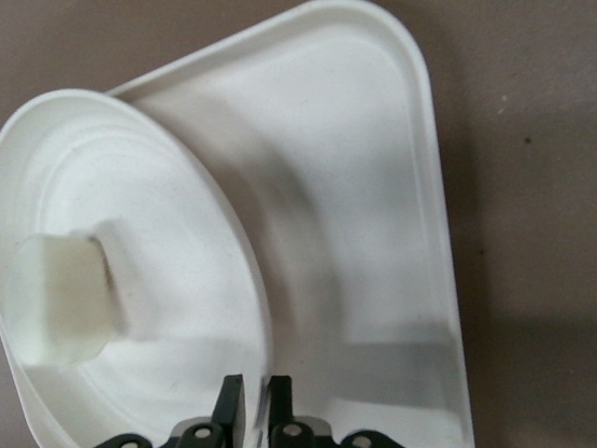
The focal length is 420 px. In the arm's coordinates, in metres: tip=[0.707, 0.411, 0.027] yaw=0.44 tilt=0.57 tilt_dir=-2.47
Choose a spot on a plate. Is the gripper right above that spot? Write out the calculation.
Plate: pixel (174, 235)
Spot straight below the gripper: (255, 398)
Error right in the image ≈ -0.046 m
Error up in the image ≈ 0.059 m
Image right, in the arm's axes = (cos(yaw), sin(yaw)) = (cos(0.44), sin(0.44)) = (0.905, 0.426)
Image up, in the arm's axes = (-sin(yaw), cos(yaw)) = (-0.426, 0.905)
Move = error right × image right + error up × image up = -0.046 × (0.905, 0.426) + 0.059 × (-0.426, 0.905) = (-0.067, 0.034) m
Goal = tip + move = (0.707, 0.411) + (-0.067, 0.034) = (0.640, 0.445) m
Length of the move = √((-0.067)² + 0.034²) = 0.075 m
Lined up (within 0.02 m)? 0.075 ≥ 0.02, so no
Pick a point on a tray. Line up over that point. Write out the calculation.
Tray: pixel (367, 203)
Spot straight below the gripper: (255, 398)
Error right in the image ≈ 0.035 m
Error up in the image ≈ 0.076 m
Image right, in the arm's axes = (cos(yaw), sin(yaw)) = (cos(0.44), sin(0.44)) = (0.905, 0.426)
Image up, in the arm's axes = (-sin(yaw), cos(yaw)) = (-0.426, 0.905)
Move = error right × image right + error up × image up = 0.035 × (0.905, 0.426) + 0.076 × (-0.426, 0.905) = (-0.001, 0.084) m
Goal = tip + move = (0.707, 0.411) + (-0.001, 0.084) = (0.706, 0.495) m
Length of the move = √((-0.001)² + 0.084²) = 0.084 m
Lined up before moving (within 0.02 m)? 0.084 ≥ 0.02, so no
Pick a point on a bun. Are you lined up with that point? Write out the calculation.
Bun: pixel (61, 299)
Spot straight below the gripper: (255, 398)
Error right in the image ≈ -0.096 m
Error up in the image ≈ 0.029 m
Image right, in the arm's axes = (cos(yaw), sin(yaw)) = (cos(0.44), sin(0.44)) = (0.905, 0.426)
Image up, in the arm's axes = (-sin(yaw), cos(yaw)) = (-0.426, 0.905)
Move = error right × image right + error up × image up = -0.096 × (0.905, 0.426) + 0.029 × (-0.426, 0.905) = (-0.099, -0.015) m
Goal = tip + move = (0.707, 0.411) + (-0.099, -0.015) = (0.608, 0.396) m
Length of the move = √((-0.099)² + (-0.015)²) = 0.100 m
Lined up (within 0.02 m)? 0.100 ≥ 0.02, so no
